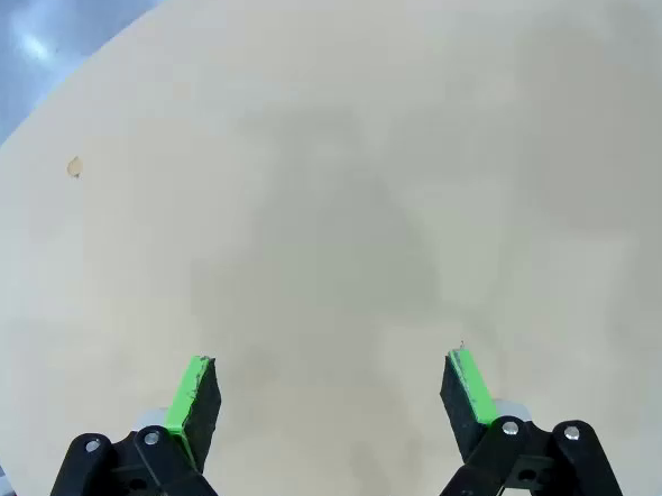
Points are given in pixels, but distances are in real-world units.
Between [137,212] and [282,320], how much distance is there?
0.439 ft

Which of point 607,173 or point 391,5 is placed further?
point 391,5

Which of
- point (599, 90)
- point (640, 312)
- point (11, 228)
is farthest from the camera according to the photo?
point (11, 228)

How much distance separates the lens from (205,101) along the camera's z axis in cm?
28.0

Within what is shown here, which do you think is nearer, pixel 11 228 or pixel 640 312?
pixel 640 312

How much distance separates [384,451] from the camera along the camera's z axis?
9.33 inches

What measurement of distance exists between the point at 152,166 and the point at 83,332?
138mm

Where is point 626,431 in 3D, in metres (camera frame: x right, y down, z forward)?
(0.214, 0.133, 0.218)

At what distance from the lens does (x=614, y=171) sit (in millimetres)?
242

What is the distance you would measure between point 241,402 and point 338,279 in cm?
10.3

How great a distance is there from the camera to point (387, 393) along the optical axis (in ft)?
0.793

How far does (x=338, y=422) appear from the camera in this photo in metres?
0.243

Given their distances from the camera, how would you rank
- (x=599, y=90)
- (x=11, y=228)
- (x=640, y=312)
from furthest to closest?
(x=11, y=228)
(x=599, y=90)
(x=640, y=312)

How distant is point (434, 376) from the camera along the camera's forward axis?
0.785 ft

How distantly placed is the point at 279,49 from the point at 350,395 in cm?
24.9

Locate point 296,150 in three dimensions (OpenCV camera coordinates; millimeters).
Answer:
(-23, -65, 267)

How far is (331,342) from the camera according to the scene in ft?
0.818

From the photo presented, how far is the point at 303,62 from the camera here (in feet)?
0.906

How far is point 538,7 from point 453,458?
0.349m

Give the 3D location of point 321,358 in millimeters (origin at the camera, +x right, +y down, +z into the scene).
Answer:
(-6, 69, 249)

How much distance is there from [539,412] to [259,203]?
0.233 meters

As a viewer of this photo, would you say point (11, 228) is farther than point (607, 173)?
Yes

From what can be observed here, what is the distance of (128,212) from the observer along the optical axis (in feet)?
0.906
